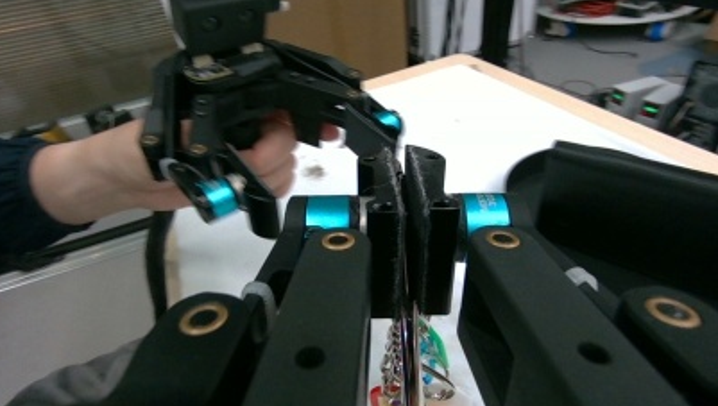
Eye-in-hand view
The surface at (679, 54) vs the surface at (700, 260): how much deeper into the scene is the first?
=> 1.880 m
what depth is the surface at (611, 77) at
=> 2.026 m
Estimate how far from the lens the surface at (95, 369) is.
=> 0.412 m
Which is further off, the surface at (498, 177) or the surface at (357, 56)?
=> The surface at (357, 56)
